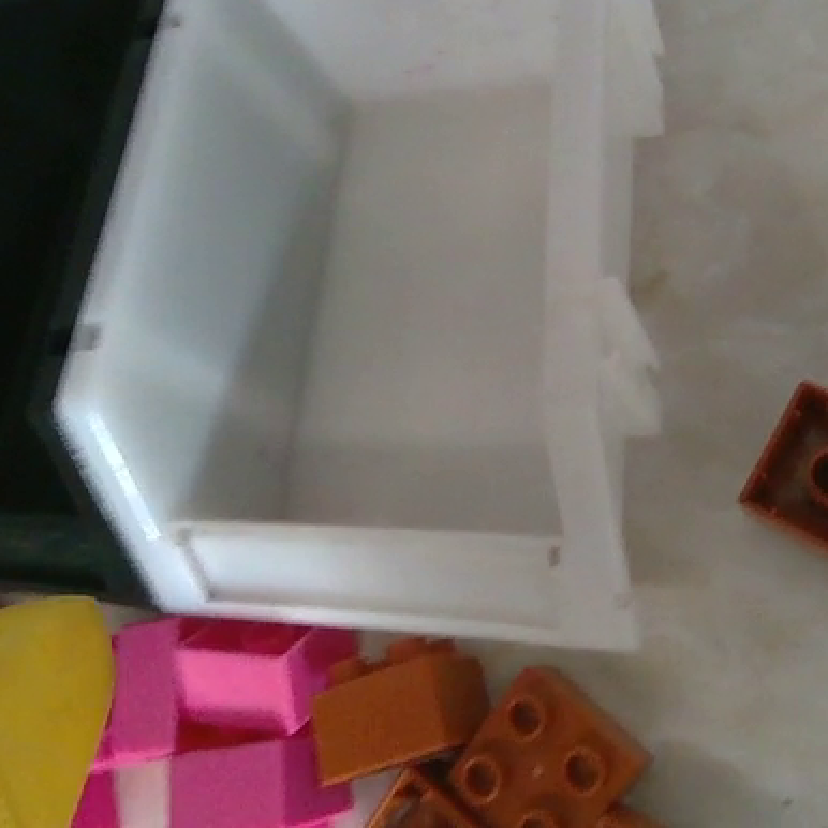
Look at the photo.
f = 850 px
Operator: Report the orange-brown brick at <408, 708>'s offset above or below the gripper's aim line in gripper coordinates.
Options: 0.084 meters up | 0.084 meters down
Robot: 0.084 meters down
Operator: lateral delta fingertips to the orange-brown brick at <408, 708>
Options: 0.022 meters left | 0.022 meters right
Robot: 0.022 meters left
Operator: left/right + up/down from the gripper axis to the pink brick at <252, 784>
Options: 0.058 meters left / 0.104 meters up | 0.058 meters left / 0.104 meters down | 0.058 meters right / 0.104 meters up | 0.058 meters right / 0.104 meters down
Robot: 0.058 meters left / 0.104 meters down
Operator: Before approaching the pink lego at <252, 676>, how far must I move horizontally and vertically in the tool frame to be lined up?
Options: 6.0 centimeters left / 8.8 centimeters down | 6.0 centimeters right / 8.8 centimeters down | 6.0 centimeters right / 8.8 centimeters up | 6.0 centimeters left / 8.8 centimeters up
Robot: 6.0 centimeters left / 8.8 centimeters down
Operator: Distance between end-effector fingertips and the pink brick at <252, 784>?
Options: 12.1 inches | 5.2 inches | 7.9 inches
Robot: 5.2 inches
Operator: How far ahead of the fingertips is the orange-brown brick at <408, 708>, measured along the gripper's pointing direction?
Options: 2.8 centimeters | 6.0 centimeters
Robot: 6.0 centimeters
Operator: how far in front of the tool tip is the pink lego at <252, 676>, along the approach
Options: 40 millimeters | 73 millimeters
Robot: 73 millimeters
